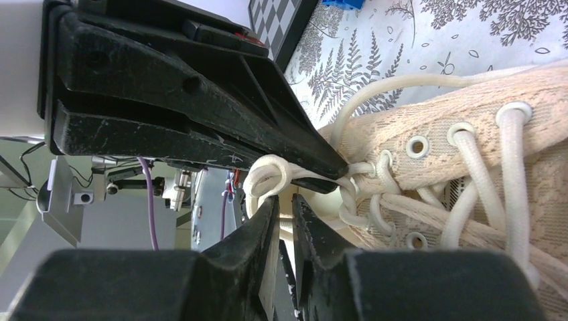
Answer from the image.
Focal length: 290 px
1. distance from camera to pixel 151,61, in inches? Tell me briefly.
The range from the camera to pixel 151,61 is 4.1 inches.
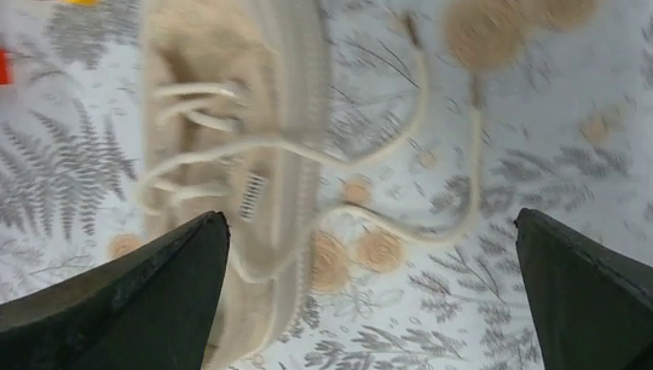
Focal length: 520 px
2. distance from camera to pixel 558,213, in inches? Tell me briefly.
The range from the camera to pixel 558,213 is 10.8 inches.
